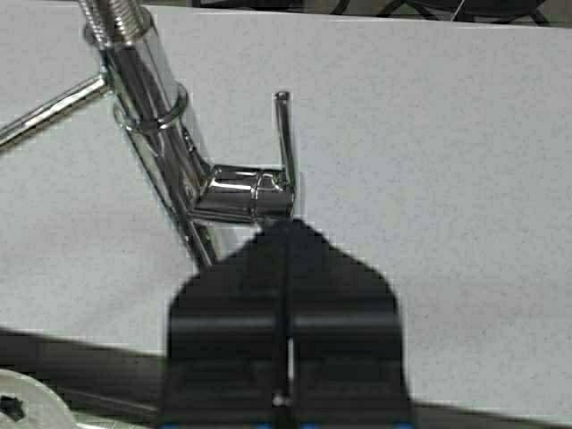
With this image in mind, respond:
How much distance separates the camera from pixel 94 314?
0.500 m

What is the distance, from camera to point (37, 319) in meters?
0.501

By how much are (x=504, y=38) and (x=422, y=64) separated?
0.108 metres

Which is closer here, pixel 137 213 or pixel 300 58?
pixel 137 213

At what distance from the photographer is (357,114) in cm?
61.6

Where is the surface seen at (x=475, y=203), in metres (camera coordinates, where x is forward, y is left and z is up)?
(0.540, -0.157, -0.003)

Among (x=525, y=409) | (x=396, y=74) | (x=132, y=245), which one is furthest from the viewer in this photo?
(x=396, y=74)

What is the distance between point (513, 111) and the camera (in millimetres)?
604

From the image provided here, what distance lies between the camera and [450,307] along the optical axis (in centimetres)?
48.1

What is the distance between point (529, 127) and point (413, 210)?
16.3 centimetres

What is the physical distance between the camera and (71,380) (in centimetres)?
61.1

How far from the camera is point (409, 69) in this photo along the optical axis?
652mm

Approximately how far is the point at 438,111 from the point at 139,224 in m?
0.328

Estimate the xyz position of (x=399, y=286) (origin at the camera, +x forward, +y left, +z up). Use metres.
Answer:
(0.495, -0.078, -0.074)

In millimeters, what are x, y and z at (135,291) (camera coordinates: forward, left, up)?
(509, 155, -81)

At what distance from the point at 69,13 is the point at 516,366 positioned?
0.678 metres

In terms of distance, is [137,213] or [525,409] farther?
[137,213]

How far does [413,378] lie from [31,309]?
1.101 ft

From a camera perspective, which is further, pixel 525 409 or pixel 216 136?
pixel 216 136

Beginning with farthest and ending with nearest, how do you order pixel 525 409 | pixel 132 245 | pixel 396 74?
pixel 396 74
pixel 132 245
pixel 525 409

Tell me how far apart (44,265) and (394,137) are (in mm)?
363

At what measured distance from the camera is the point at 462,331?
468mm

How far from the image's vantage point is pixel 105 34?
0.232 m
